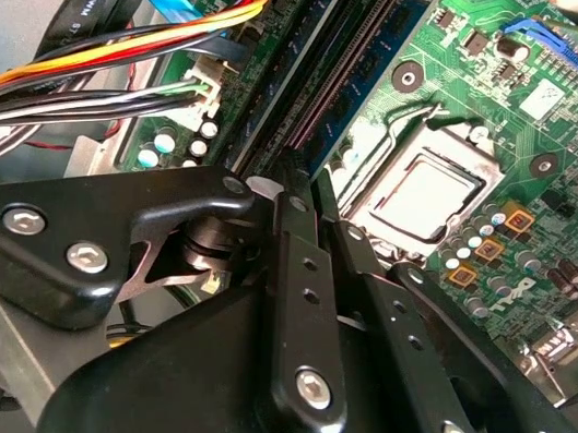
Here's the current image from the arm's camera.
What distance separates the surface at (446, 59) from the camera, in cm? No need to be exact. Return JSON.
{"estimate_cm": 16}

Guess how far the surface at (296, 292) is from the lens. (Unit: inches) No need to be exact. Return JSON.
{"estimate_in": 3}

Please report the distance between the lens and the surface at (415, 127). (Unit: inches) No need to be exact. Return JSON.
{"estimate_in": 7}

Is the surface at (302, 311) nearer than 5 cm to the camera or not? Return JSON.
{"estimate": false}

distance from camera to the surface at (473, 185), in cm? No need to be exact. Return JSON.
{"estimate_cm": 19}

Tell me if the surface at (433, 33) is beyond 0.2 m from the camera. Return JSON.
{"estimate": false}

